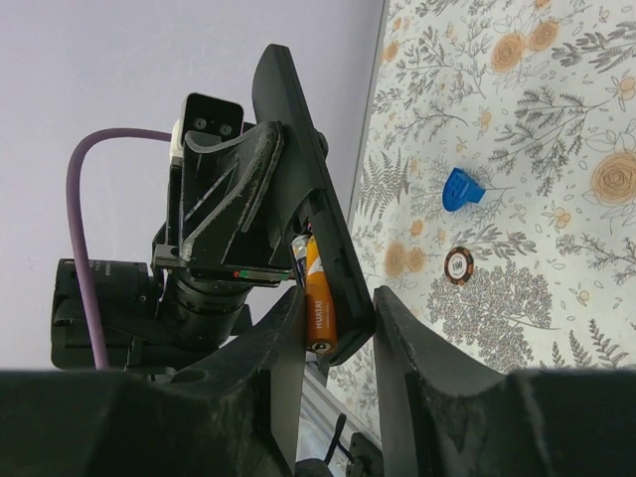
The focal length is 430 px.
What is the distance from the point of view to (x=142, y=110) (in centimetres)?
60.4

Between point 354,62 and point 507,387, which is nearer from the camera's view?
point 507,387

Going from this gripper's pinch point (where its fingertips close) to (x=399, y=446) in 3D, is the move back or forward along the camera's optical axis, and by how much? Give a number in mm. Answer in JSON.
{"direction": "back", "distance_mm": 73}

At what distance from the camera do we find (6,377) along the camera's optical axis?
0.035 m

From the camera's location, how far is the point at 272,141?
0.579 feet

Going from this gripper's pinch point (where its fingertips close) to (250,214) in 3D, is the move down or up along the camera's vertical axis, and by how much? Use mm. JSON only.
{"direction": "up", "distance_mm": 31}

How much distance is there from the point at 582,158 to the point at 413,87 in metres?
0.268

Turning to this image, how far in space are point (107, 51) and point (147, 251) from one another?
0.893ft

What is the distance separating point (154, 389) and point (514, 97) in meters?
0.446

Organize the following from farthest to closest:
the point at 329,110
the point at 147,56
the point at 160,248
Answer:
the point at 329,110
the point at 147,56
the point at 160,248

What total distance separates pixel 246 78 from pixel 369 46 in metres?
0.212

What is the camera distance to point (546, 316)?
34.9 centimetres

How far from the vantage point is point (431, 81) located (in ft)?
1.707

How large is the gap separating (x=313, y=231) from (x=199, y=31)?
0.574 m

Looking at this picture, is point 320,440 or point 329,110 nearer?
point 320,440

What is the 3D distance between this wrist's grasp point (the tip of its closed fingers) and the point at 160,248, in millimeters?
117

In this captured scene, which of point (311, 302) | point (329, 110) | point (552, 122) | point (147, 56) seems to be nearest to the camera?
point (311, 302)

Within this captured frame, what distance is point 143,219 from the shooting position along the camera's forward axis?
625 mm

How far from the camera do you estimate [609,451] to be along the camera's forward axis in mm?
29

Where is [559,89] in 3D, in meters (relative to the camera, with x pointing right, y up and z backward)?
(0.211, 0.130, -0.362)

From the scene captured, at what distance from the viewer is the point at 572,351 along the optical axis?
325mm

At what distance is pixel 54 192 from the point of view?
1.883 ft

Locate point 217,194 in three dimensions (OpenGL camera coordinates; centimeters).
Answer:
(-5.0, 2.2, -21.8)

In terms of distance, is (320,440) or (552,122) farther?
(320,440)

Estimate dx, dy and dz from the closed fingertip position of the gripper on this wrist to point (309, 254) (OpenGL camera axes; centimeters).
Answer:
(-1.1, 1.4, -0.6)

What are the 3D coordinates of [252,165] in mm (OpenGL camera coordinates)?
(-27, 31, -184)

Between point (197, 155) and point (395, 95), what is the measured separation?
408mm
